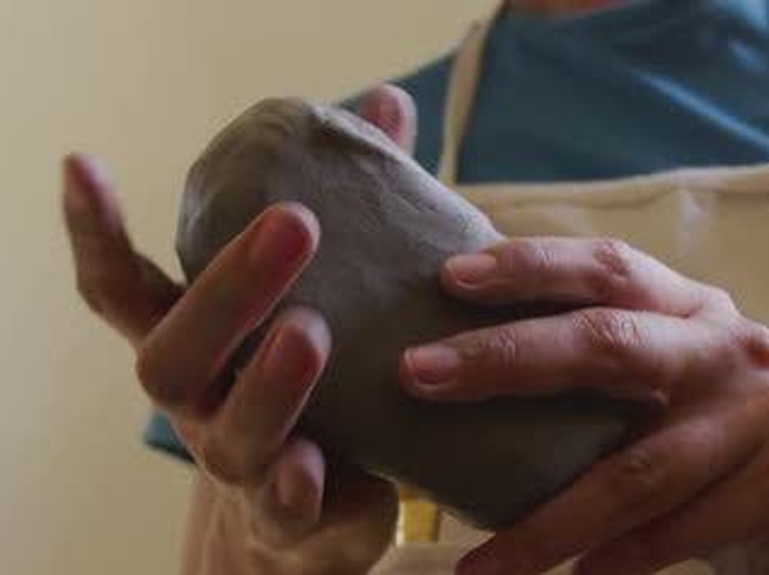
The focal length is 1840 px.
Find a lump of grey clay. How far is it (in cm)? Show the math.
Location: (390, 312)
Edges: (240, 119), (535, 506)
Apparent size = sqrt((535 - 240)**2 + (506 - 119)**2) = 487 px
Real size ~ 14.0 cm
Depth = focal length * real size / apparent size = 1840 * 14.0 / 487 = 52.9 cm
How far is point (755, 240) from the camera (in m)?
0.76
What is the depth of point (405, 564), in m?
0.77
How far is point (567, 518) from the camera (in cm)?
53.8
